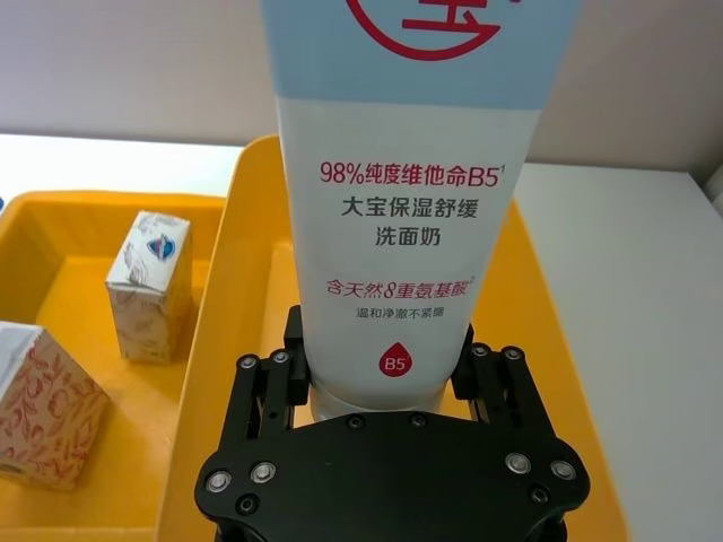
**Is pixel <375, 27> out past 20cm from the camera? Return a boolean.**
False

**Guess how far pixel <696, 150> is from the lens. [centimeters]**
53.2cm.

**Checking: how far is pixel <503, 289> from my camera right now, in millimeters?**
332mm.

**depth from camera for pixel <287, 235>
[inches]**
16.9in.

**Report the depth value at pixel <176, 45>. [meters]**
0.436m.

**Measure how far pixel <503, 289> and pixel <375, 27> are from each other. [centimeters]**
28.2cm.

